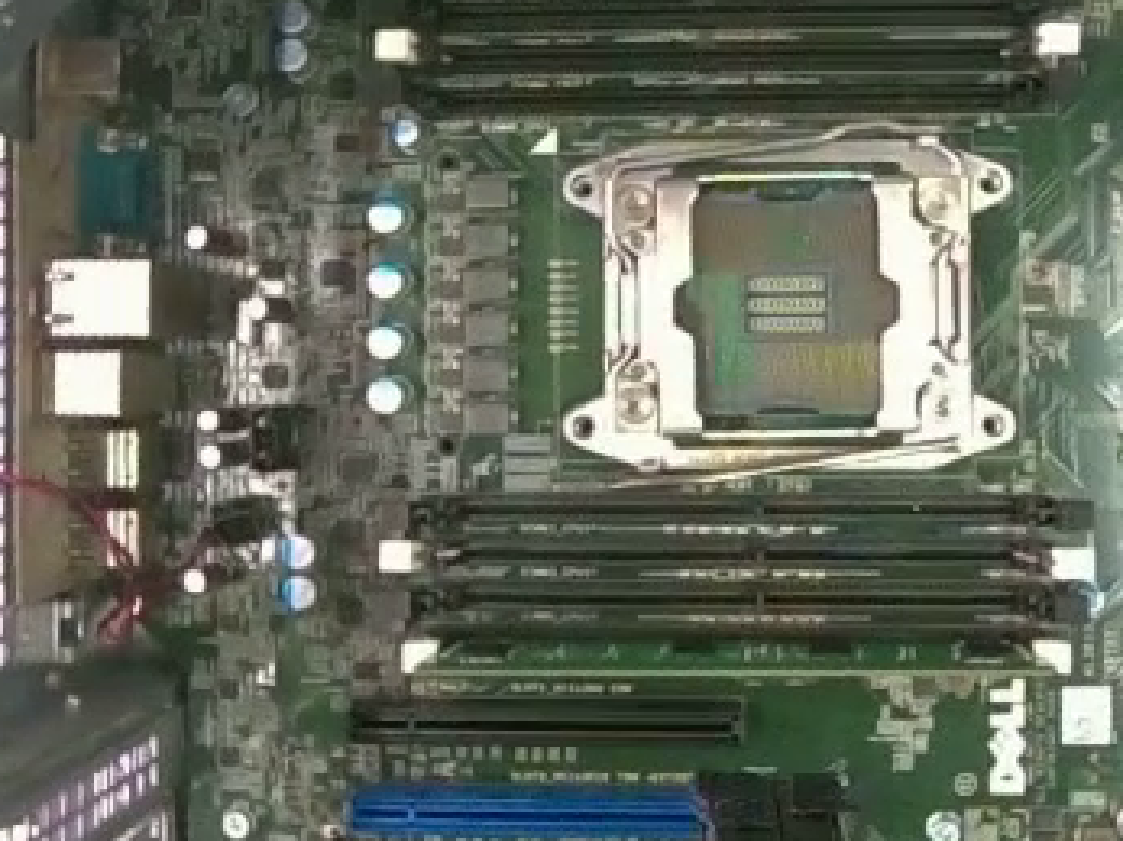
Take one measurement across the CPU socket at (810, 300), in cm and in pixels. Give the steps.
True size ≈ 8.3 cm
Edges: (608, 303), (970, 298)
Apparent size = √((970 - 608)² + (303 - 298)²) = 362 px
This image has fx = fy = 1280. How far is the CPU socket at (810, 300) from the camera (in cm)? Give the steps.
Distance = focal length · true size / apparent size = 1280 · 8.3 / 362 = 29.3 cm
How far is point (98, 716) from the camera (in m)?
0.272
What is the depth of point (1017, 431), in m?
0.294
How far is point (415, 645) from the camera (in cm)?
27.8
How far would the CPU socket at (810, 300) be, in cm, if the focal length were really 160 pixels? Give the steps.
Distance = focal length · true size / apparent size = 160 · 8.3 / 362 = 3.7 cm
